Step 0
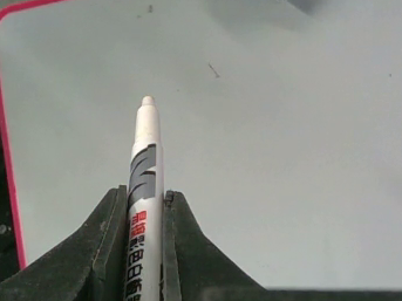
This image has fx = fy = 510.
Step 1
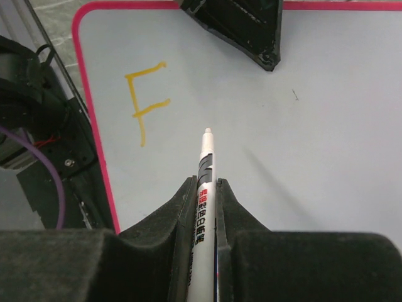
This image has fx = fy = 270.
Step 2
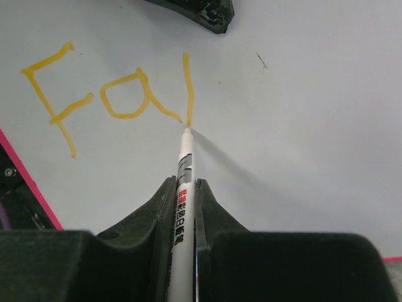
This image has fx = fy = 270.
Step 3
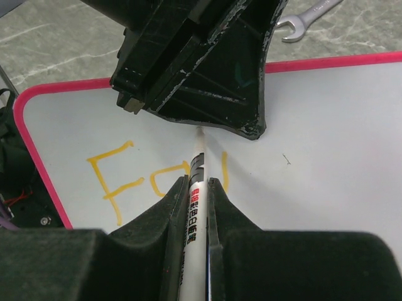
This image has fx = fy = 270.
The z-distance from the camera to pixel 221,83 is 14.0 centimeters.
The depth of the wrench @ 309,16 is 41.1 centimeters.
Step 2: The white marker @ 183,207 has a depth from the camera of 11.7 centimeters.
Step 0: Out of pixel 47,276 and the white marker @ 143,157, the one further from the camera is the white marker @ 143,157.
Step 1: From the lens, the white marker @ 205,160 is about 14.9 centimeters away.
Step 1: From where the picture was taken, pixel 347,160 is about 24.4 centimeters away.
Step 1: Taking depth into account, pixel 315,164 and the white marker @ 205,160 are 14.5 centimeters apart.
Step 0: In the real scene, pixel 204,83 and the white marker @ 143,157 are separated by 18.2 centimeters, point to point.
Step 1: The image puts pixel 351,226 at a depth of 27.3 centimeters.
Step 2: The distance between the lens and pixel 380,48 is 15.9 centimeters.
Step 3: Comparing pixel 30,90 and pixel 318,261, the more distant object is pixel 30,90.
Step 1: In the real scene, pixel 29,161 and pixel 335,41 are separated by 43.2 centimeters, point to point.
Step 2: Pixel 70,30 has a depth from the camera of 14.4 centimeters.
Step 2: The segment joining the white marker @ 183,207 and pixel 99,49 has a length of 10.1 centimeters.
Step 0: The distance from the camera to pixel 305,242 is 31.2 centimeters.
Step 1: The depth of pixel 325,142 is 23.9 centimeters.
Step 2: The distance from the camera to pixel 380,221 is 24.3 centimeters.
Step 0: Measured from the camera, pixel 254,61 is 31.5 centimeters away.
